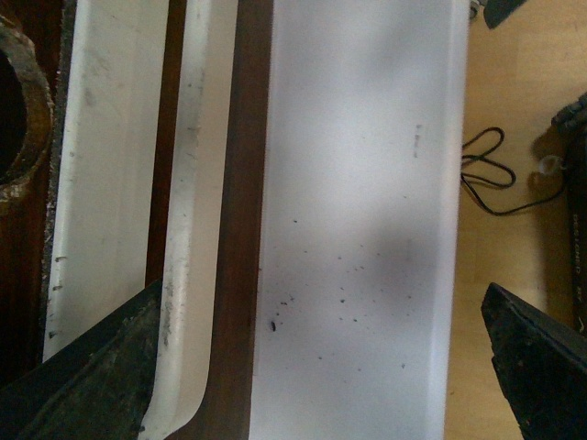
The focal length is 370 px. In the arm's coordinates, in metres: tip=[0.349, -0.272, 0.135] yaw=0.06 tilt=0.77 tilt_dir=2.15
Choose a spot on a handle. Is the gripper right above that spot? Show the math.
Handle: at (192, 230)
Going straight down, the gripper lands at: (402, 282)
Gap right in the image ~ -0.024 m
Gap up in the image ~ 0.014 m
Image right, in the arm's axes = (cos(yaw), sin(yaw)) = (cos(0.06), sin(0.06)) = (0.998, 0.060)
Image up, in the arm's axes = (-sin(yaw), cos(yaw)) = (-0.060, 0.998)
Move = gap right * image right + gap up * image up = -0.024 * (0.998, 0.060) + 0.014 * (-0.060, 0.998) = (-0.025, 0.013) m
Goal = tip + move = (0.349, -0.272) + (-0.025, 0.013) = (0.324, -0.259) m
Distance to move = sqrt((-0.025)**2 + 0.013**2) = 0.028 m
Lined up (within 0.02 m)? 0.028 >= 0.02, so no
